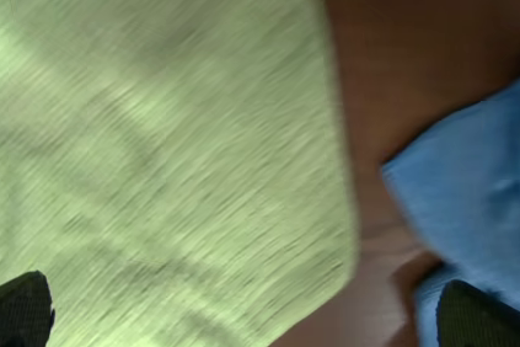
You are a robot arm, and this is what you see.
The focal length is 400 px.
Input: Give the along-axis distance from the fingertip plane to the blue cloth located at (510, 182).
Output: 15.0 cm.
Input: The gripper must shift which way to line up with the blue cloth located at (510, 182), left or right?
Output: Right.
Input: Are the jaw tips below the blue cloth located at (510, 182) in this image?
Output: Yes.
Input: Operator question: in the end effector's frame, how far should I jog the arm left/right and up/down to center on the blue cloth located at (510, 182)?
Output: Right by 16.8 cm and down by 4.3 cm.
